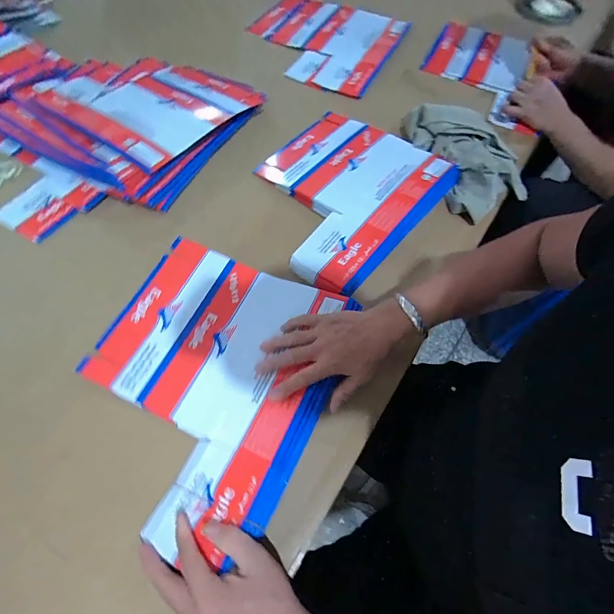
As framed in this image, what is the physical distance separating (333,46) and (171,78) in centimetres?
42.0

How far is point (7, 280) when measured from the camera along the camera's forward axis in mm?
577

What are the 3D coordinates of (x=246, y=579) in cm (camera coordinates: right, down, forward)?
(-5.3, 24.2, 28.6)

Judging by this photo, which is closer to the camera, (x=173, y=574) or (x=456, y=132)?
(x=173, y=574)

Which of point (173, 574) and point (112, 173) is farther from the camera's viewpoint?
point (112, 173)

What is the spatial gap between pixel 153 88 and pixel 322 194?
43.1 centimetres

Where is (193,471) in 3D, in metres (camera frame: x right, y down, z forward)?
(-0.127, 0.186, 0.370)

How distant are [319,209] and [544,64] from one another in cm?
66.3

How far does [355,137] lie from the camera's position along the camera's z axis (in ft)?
2.133

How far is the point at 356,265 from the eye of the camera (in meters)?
0.490

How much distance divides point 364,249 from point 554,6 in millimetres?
1237

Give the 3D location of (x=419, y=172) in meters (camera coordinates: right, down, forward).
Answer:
(0.200, -0.238, 0.596)

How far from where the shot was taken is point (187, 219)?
57.6cm

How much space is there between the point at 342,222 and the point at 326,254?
0.212 ft

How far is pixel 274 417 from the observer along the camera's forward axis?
0.382 metres

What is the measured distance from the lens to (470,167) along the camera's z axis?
600 mm

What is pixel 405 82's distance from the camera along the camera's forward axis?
786 mm

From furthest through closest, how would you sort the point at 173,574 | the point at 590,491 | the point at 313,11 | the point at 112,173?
the point at 313,11
the point at 112,173
the point at 173,574
the point at 590,491

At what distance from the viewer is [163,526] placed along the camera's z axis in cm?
33.7

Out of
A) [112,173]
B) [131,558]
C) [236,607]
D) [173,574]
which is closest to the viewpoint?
[236,607]

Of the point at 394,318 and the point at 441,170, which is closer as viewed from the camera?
the point at 394,318

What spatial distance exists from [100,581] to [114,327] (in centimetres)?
29.1

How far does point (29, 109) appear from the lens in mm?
661
